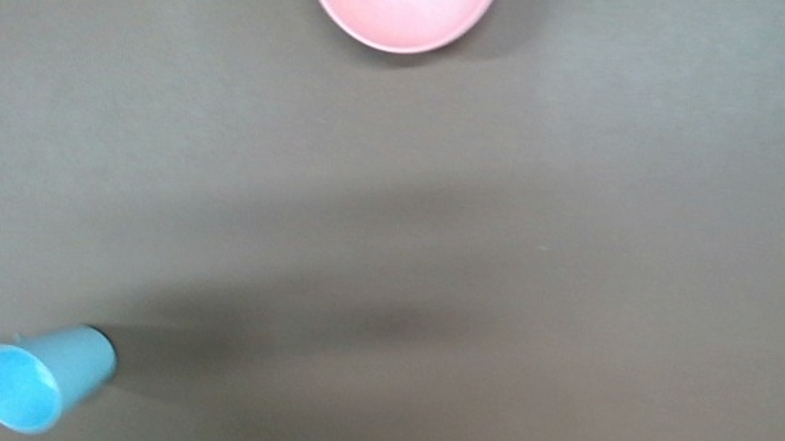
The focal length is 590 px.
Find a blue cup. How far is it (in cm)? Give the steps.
Position in the image: (29, 380)
Opposite edges: (35, 338), (58, 416)
Span in the image = √((58 - 35)² + (416 - 338)²) = 81 px
True span ≈ 7.1 cm
Distance = focal length × true span / span in the image = 590 × 7.1 / 81 = 51.7 cm
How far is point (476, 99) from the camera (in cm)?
44.9
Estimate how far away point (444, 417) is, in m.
0.529
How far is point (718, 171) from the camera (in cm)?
44.0
